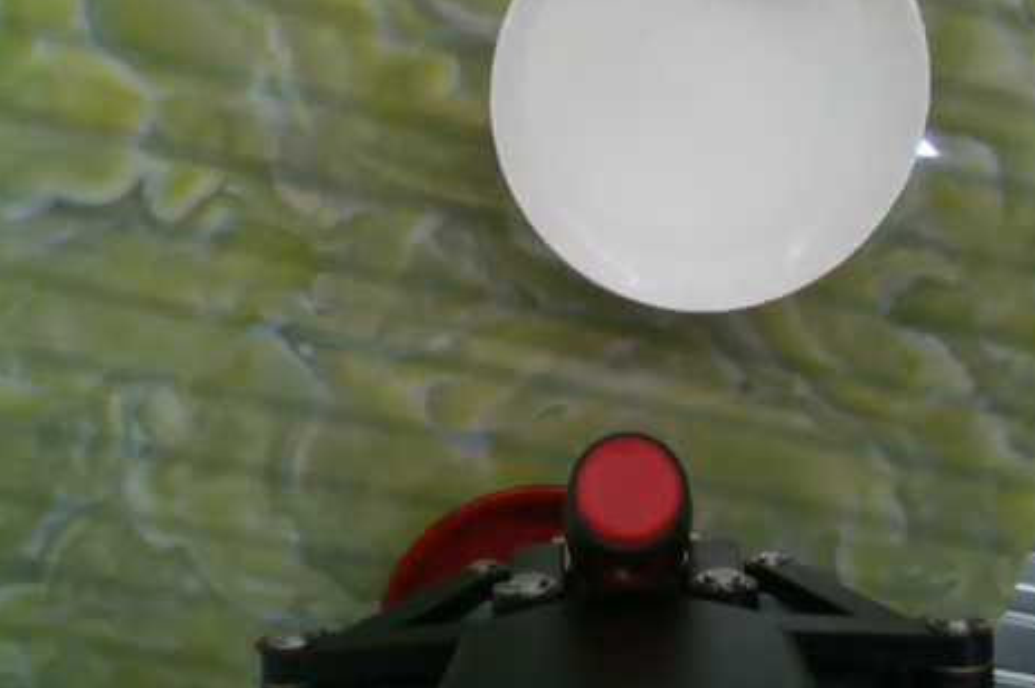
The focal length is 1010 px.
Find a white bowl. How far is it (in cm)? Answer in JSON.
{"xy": [711, 77], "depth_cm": 47.4}
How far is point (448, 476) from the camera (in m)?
0.540
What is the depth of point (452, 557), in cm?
53.1
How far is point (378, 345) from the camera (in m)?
0.517
